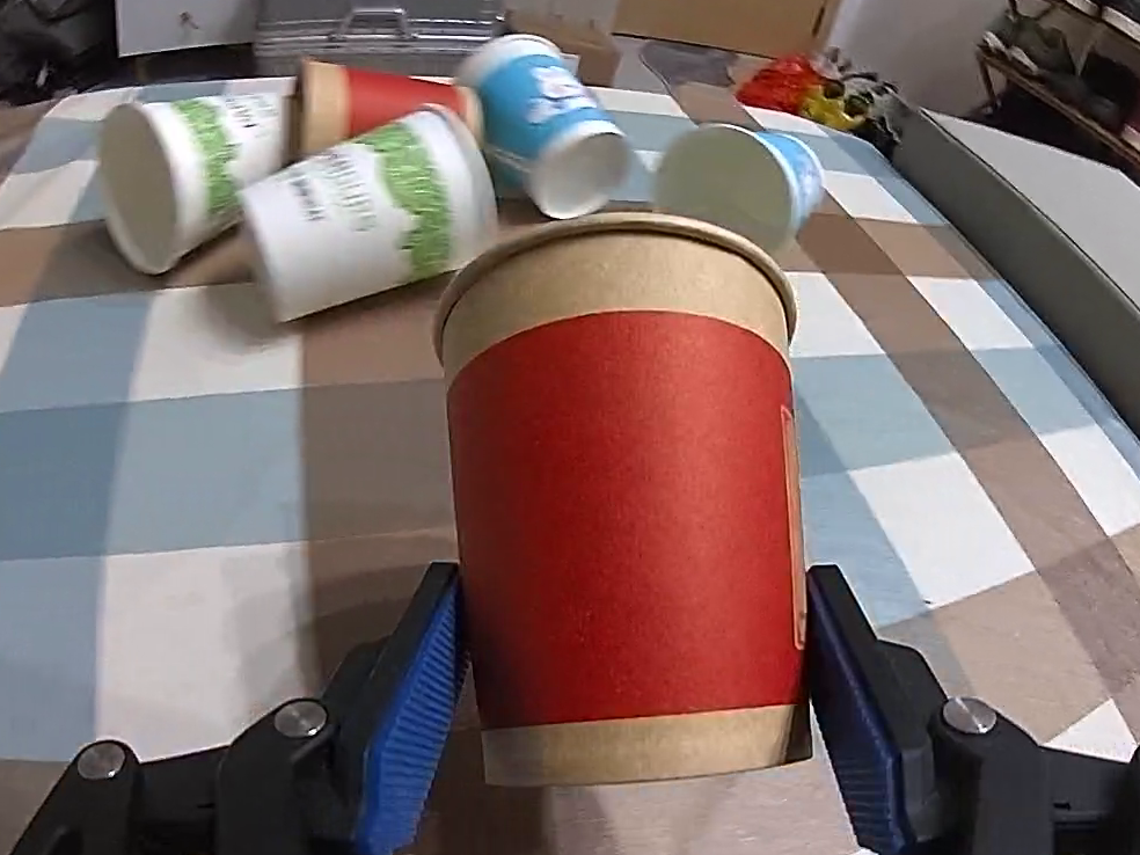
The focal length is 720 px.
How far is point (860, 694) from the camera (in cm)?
8.1
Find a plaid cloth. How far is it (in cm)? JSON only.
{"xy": [31, 498], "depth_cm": 15.8}
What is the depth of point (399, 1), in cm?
106.5
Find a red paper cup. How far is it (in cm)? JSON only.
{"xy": [611, 351], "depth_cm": 10.0}
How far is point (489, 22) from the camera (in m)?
1.168
